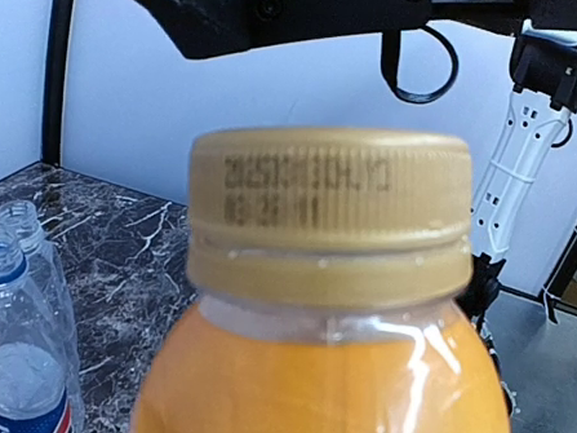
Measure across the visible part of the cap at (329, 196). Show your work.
Real span ≈ 2.1 cm
Edges: (329, 128), (329, 306)
Apparent span = 306 - 128 = 178 px
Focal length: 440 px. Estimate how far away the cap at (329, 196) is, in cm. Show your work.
Depth = focal length * real span / apparent span = 440 * 2.1 / 178 = 5.2 cm
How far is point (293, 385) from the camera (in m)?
0.055
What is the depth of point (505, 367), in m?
0.559
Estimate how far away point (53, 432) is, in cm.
21.0
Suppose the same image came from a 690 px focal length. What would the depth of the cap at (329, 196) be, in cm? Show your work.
Depth = focal length * real span / apparent span = 690 * 2.1 / 178 = 8.1 cm
